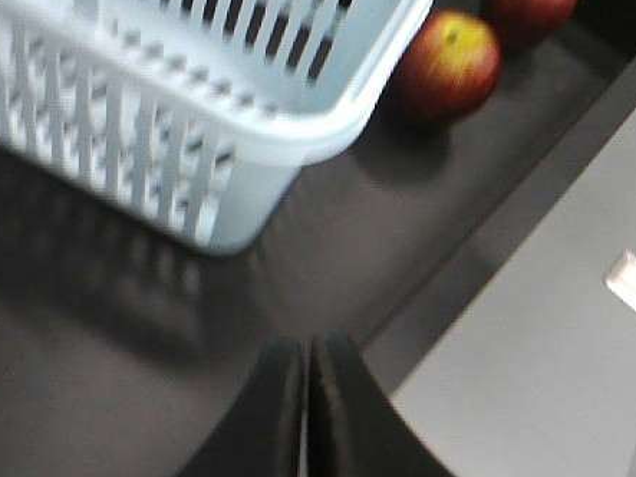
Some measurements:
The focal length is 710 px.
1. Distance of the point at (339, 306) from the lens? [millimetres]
417 mm.
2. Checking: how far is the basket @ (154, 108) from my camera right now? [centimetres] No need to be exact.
31 cm.
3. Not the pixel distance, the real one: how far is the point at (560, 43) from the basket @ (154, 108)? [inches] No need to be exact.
17 in.
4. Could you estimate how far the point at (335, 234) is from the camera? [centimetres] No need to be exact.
44 cm.
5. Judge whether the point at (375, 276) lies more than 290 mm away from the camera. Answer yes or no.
Yes.
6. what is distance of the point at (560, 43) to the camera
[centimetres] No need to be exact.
62 cm.
